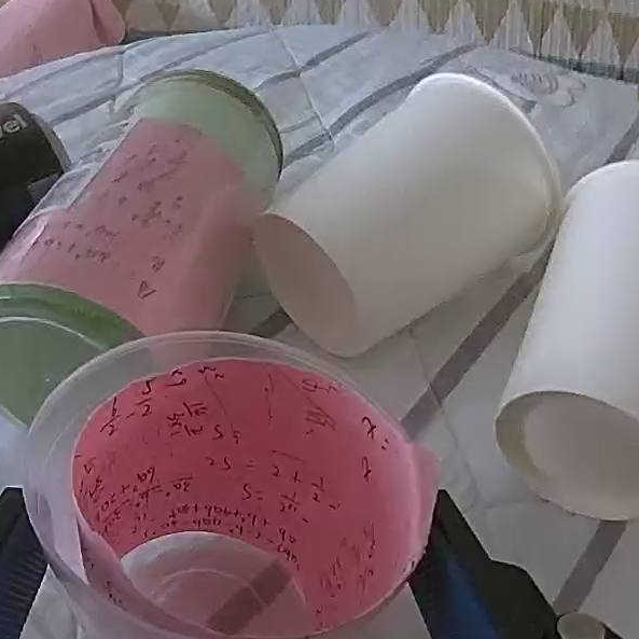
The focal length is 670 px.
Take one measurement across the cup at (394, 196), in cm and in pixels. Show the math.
Real size ≈ 5.7 cm
Edges: (359, 138), (453, 294)
Apparent size = √((453 − 359)² + (294 − 138)²) = 182 px
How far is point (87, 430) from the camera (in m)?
0.12
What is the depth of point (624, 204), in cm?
16.2
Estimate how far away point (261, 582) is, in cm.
14.9
